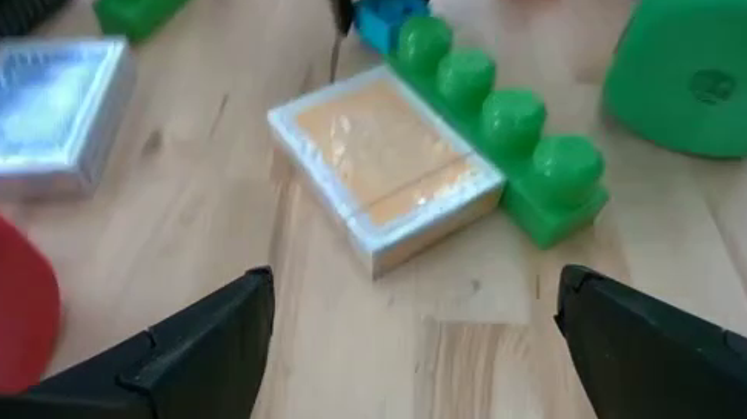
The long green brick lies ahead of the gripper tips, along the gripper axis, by 10.5 centimetres.
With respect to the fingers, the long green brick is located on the right.
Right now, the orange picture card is 10.5 centimetres from the gripper tips.
